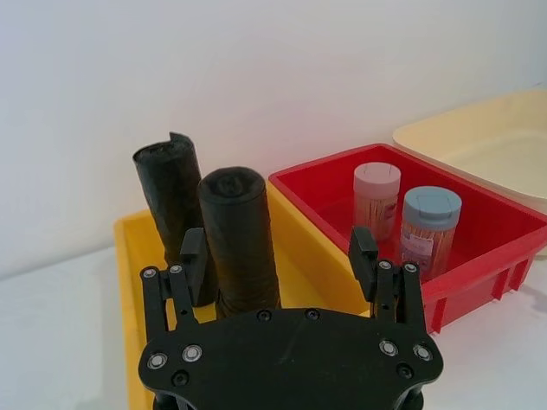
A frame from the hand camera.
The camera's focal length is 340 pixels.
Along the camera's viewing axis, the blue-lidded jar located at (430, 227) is 31.9 centimeters out.
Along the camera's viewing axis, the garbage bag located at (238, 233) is 21.9 centimeters out.
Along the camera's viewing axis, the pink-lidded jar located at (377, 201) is 38.9 centimeters out.
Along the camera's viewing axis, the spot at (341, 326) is 11.2 centimeters out.
